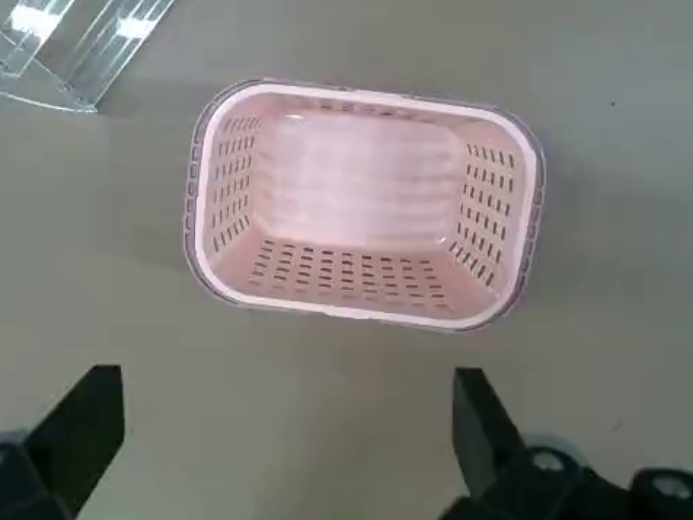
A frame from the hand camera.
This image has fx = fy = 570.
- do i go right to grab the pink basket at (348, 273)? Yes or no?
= yes
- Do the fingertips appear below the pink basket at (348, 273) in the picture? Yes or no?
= yes
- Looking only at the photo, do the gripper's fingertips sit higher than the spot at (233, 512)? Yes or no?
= yes
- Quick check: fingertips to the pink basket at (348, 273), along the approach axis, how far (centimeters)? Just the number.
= 42.8
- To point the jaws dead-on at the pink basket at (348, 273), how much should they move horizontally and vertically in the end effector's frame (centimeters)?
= 3.0 to the right / 8.8 down
